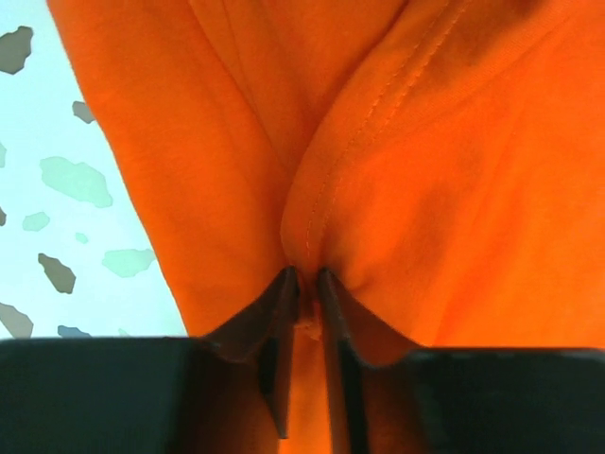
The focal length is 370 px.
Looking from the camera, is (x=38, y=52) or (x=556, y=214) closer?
(x=38, y=52)

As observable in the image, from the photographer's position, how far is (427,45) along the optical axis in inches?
4.80

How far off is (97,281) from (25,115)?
0.219ft

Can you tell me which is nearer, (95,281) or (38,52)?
(38,52)

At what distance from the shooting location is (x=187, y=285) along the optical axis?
0.486 feet

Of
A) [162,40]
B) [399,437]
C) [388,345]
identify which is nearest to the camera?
[399,437]

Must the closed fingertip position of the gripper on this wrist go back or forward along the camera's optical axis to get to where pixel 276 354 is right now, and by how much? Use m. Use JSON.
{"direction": "back", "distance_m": 0.074}

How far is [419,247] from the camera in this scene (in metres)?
0.145

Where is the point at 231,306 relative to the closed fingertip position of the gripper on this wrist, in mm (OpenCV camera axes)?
(-31, 12, 3)

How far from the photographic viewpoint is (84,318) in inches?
6.18

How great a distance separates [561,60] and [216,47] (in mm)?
121

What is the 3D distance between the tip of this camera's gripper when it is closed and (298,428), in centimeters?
7.6

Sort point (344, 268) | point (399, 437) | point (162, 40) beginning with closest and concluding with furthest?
point (399, 437), point (162, 40), point (344, 268)

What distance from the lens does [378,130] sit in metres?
0.128

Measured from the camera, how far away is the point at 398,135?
0.133 metres

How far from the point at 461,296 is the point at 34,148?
0.177m

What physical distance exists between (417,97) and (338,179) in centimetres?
3.8

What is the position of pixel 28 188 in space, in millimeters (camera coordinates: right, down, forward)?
(-107, -17, 139)

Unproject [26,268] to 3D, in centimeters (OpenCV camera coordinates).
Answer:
(-11.5, 1.4, 14.9)

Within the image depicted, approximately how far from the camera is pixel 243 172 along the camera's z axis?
0.137 meters

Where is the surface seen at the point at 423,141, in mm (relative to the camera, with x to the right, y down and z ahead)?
(42, -34, 136)

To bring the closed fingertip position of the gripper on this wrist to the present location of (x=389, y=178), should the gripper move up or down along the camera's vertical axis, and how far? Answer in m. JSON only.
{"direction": "up", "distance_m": 0.038}

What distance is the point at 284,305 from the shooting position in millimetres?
104

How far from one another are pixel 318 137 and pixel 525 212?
90 millimetres

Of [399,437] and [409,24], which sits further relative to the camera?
[409,24]

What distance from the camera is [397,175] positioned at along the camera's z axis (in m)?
0.140

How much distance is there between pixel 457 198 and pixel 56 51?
15.2cm
